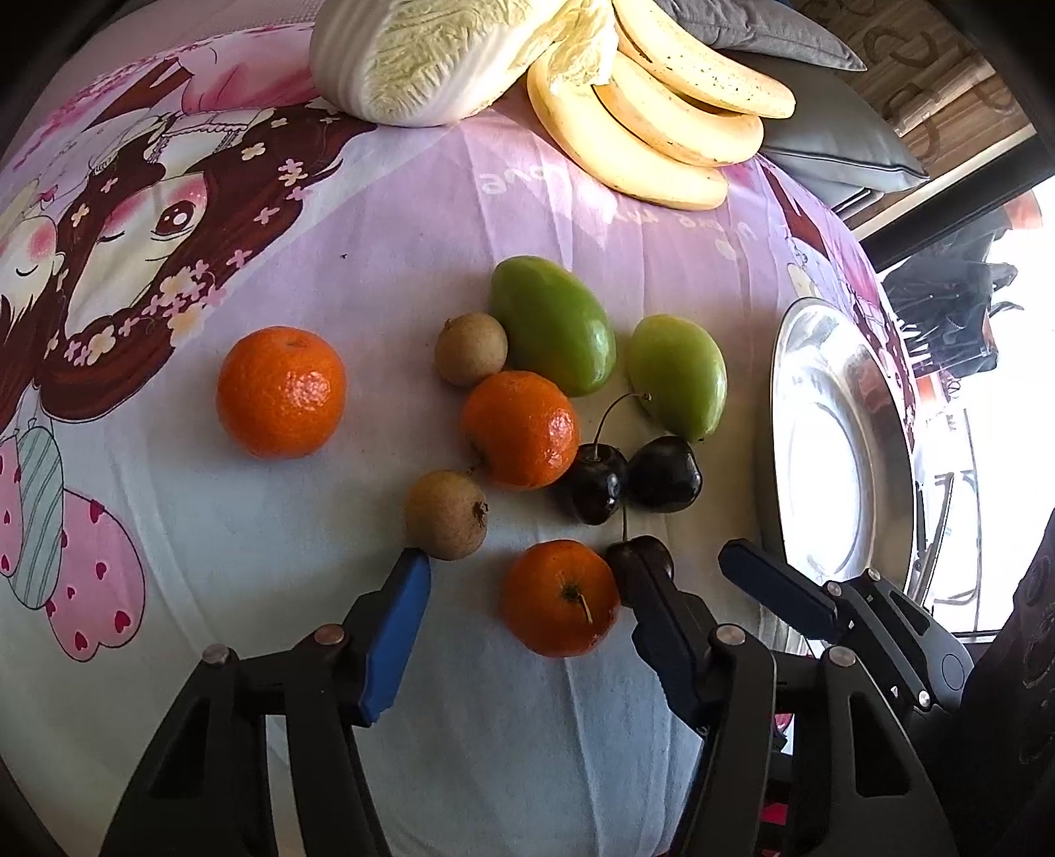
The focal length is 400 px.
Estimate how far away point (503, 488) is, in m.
0.134
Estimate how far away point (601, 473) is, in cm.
12.9
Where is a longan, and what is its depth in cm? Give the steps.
Pixel: (446, 515)
Endpoints: (446, 470), (446, 560)
Size in pixels = 560 − 470 = 90 px
Real size ≈ 2.6 cm
Depth = focal length × real size ÷ size in pixels = 400 × 2.6 ÷ 90 = 11.6 cm
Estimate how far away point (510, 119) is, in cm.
17.1
